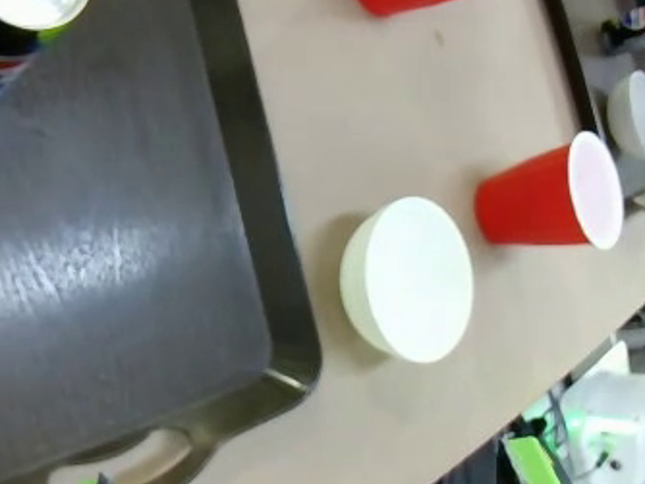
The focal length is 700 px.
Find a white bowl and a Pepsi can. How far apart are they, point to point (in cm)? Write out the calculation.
White bowl: pixel (408, 278), depth ~ 46.5 cm
Pepsi can: pixel (2, 2), depth ~ 23.5 cm
Offset in the image plane ~ 22.5 cm
Depth offset = 46.5 - 23.5 = 23.0 cm
Distance = sqrt(offset in the image plane**2 + depth offset**2) = sqrt(22.5**2 + 23.0**2) = 32.2 cm
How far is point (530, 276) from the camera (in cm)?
64.9
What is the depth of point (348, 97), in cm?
52.0
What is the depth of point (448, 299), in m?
0.484
